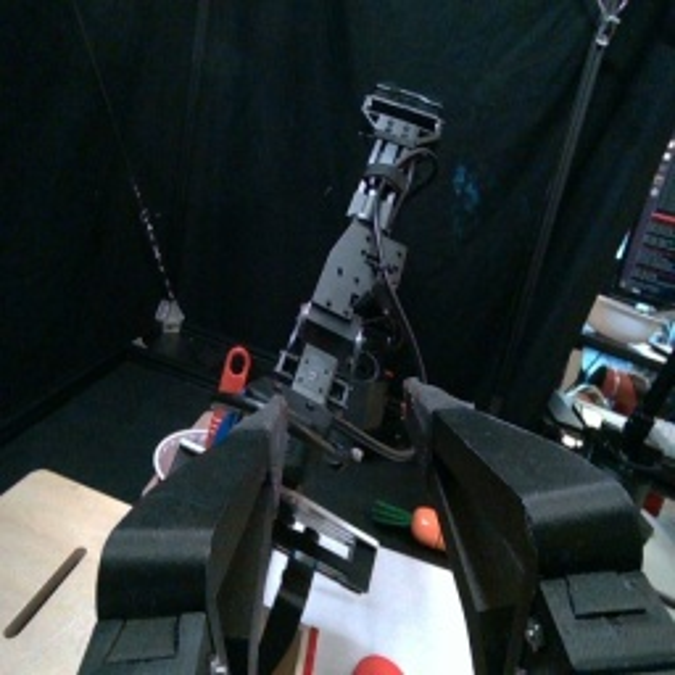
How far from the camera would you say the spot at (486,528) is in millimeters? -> 110mm
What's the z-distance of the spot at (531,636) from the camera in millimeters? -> 75mm
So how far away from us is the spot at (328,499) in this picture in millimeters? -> 536mm
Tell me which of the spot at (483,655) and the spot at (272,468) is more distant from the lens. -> the spot at (272,468)
